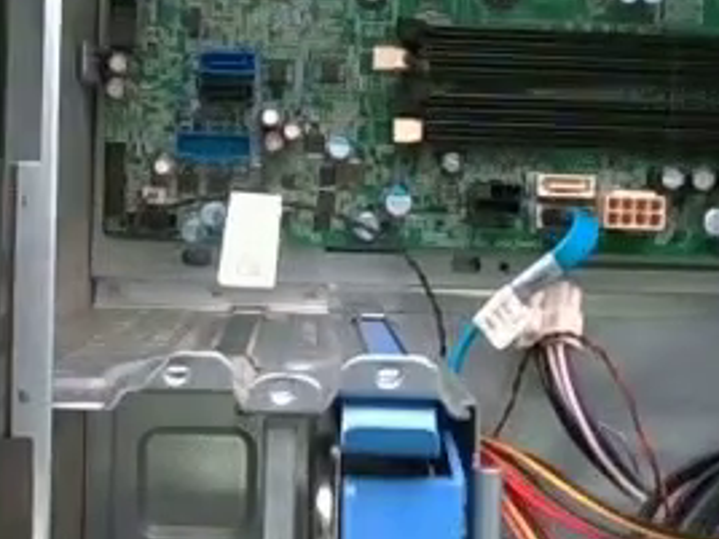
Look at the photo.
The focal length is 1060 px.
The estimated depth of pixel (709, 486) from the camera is 29.8 cm.
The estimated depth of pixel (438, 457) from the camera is 19.7 cm.
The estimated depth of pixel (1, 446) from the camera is 17.2 cm.
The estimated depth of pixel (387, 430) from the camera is 18.1 cm.
